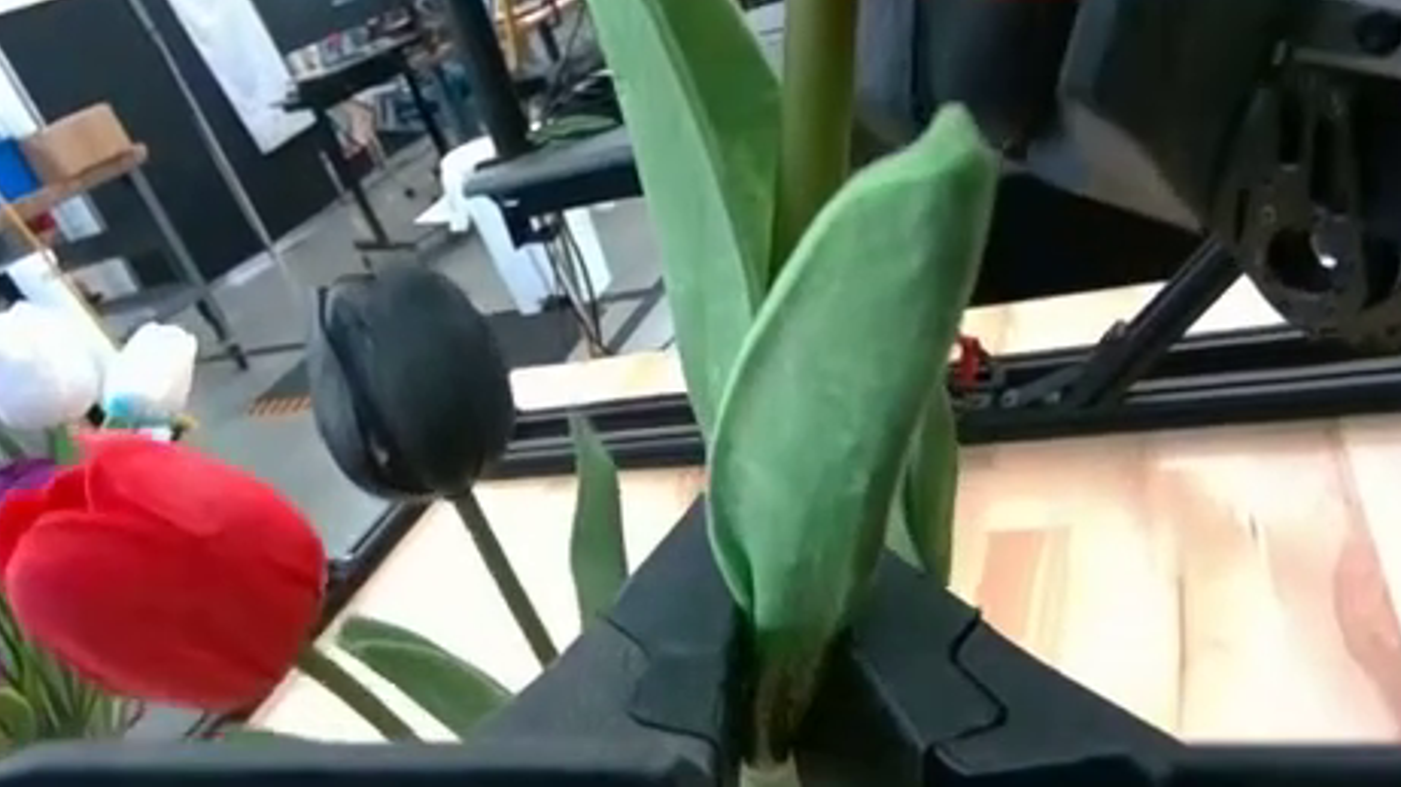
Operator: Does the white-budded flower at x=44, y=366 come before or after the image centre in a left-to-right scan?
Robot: Before
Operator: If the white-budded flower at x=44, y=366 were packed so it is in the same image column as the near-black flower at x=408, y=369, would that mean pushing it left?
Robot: No
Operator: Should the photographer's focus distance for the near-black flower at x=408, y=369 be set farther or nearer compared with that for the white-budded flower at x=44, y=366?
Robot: Nearer
